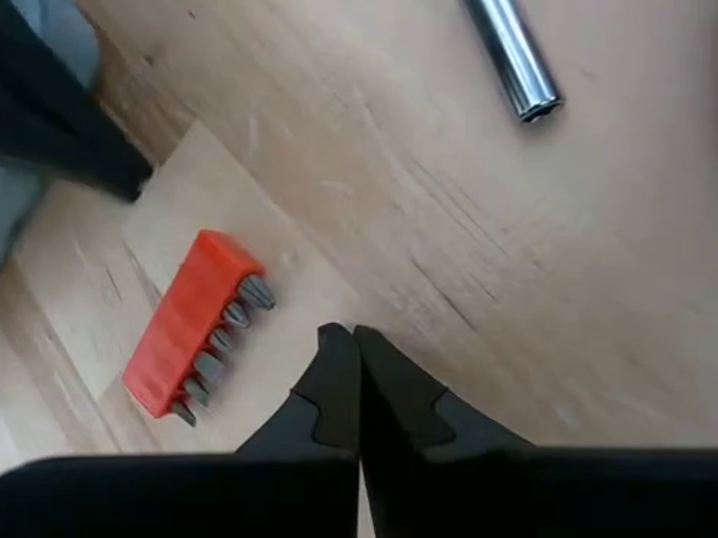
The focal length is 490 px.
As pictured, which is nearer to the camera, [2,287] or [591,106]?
[591,106]

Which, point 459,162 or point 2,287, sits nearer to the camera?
point 459,162

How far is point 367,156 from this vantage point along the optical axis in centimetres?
11.0

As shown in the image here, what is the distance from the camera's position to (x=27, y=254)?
0.160m

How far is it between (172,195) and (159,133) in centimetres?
1.9

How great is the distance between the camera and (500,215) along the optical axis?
0.099 m

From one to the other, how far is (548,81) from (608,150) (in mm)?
16

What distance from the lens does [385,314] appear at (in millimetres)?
108

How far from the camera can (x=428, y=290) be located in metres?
0.104

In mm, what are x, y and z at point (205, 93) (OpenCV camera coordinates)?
(-42, -48, 130)

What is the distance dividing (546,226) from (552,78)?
2.7 centimetres

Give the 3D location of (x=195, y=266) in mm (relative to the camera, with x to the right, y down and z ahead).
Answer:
(-41, -1, 119)

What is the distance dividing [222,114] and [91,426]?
10.4 centimetres

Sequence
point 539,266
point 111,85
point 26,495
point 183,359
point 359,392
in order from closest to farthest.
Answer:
1. point 26,495
2. point 359,392
3. point 539,266
4. point 183,359
5. point 111,85

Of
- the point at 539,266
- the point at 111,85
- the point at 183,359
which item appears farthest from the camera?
the point at 111,85

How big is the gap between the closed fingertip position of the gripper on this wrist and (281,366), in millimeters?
21

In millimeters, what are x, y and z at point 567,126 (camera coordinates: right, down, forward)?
(39, -27, 95)

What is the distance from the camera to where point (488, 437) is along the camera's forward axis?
0.208ft

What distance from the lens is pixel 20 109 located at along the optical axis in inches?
3.89

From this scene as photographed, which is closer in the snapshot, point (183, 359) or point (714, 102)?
point (714, 102)

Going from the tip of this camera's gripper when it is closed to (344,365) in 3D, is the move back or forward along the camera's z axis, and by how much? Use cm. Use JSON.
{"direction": "back", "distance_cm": 2.5}

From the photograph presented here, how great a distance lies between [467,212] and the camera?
10.1cm

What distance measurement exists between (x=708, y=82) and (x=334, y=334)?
0.260 feet

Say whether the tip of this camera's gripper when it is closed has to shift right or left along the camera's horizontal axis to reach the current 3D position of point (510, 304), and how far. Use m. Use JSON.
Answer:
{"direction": "right", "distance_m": 0.029}

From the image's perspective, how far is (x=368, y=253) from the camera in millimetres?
110

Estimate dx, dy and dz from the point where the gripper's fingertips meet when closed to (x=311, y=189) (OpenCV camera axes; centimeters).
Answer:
(-1.1, -3.8, 0.6)
